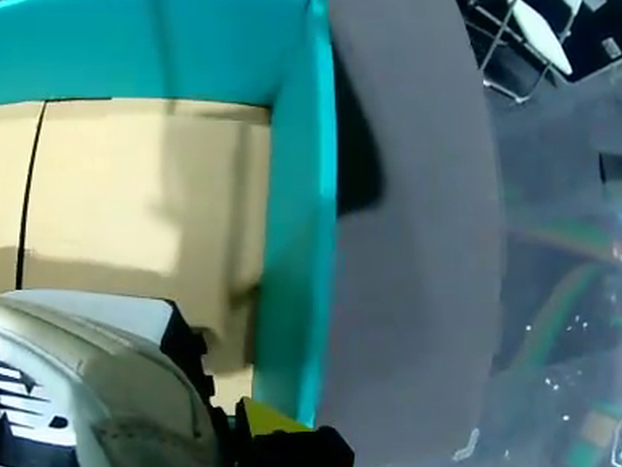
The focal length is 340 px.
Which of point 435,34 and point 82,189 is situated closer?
point 82,189

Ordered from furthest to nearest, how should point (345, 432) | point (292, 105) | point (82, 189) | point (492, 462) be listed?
point (492, 462), point (345, 432), point (82, 189), point (292, 105)

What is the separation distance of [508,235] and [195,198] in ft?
1.189

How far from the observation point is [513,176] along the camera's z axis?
0.398 meters

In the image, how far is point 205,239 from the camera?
0.266 metres

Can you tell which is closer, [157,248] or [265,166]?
[157,248]

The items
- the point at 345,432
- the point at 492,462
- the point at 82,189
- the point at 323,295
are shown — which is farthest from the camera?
the point at 492,462

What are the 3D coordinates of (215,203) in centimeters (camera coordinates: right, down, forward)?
(-7.8, -2.5, 27.2)

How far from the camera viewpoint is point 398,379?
30.9cm

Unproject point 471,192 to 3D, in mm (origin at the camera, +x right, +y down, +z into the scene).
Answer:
(187, -51, 362)

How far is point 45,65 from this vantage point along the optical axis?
18.8 cm

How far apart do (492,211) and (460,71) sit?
0.186 metres

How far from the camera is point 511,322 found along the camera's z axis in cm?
36.8

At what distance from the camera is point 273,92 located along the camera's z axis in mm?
272

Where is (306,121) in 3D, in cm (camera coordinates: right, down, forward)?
(0.0, -6.1, 17.9)

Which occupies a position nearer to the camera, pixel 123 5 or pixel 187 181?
pixel 123 5

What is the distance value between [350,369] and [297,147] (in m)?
0.203

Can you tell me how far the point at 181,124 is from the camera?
272 mm

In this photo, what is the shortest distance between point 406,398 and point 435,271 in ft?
0.429

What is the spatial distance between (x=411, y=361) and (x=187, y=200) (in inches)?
10.23

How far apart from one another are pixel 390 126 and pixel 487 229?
0.162 m

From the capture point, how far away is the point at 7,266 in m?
0.210

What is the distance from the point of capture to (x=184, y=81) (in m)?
0.248
